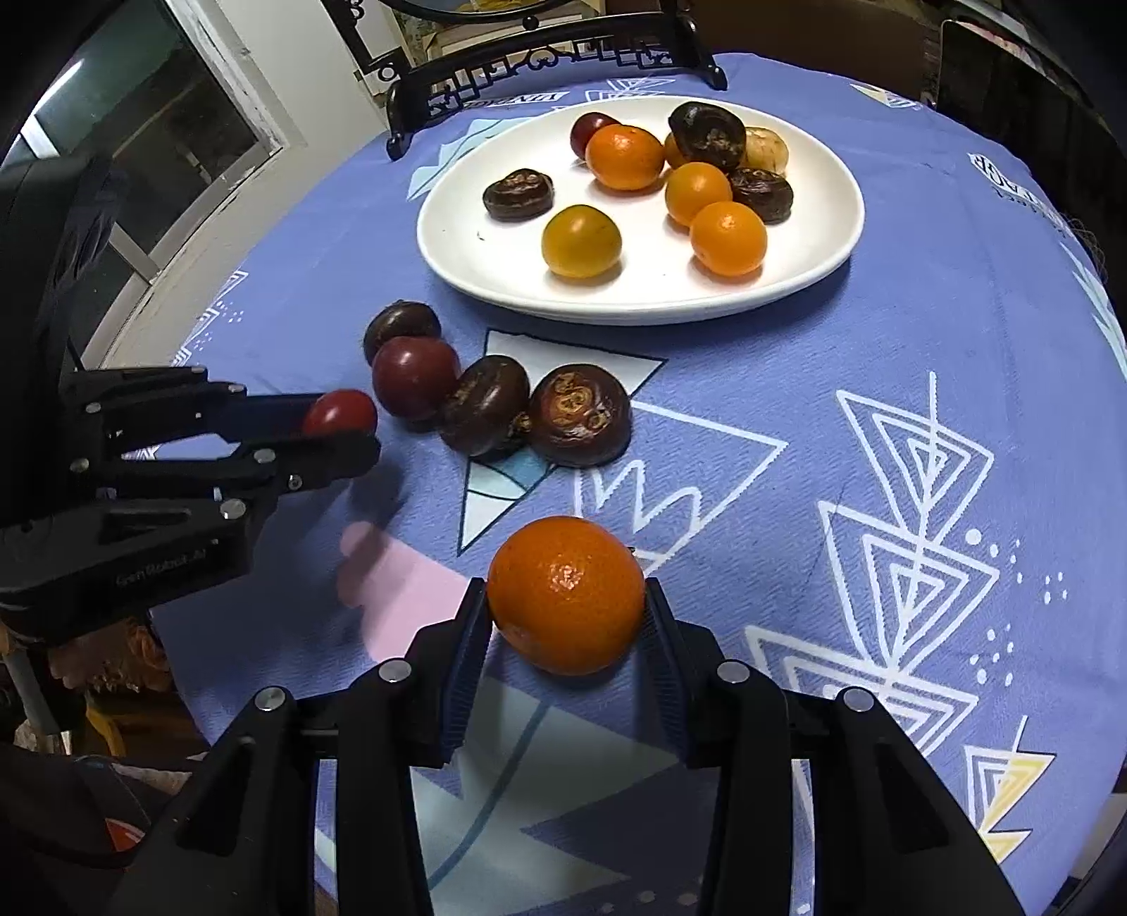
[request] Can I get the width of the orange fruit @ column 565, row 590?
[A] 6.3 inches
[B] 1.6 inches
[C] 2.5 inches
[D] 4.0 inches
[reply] [B]
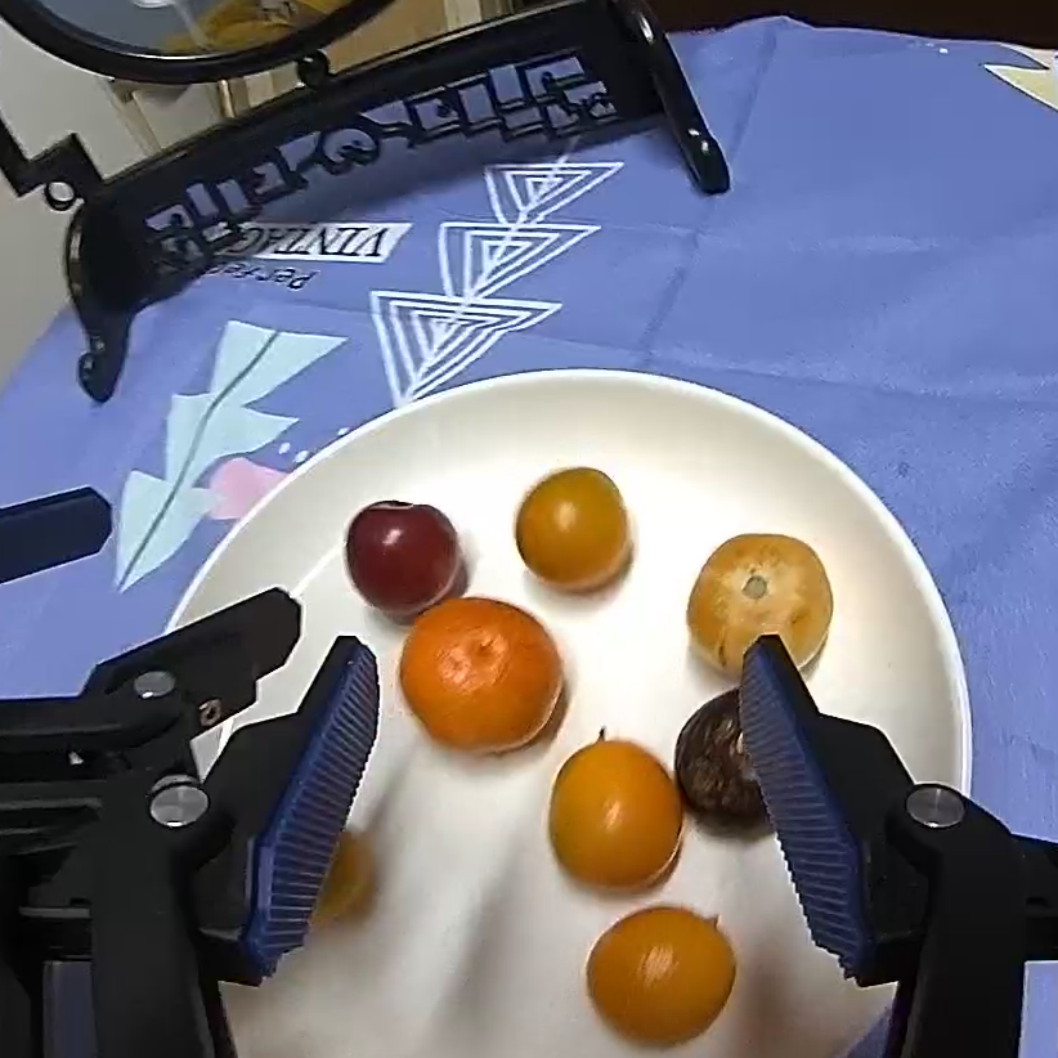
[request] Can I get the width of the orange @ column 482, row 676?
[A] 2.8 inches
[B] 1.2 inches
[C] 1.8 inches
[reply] [C]
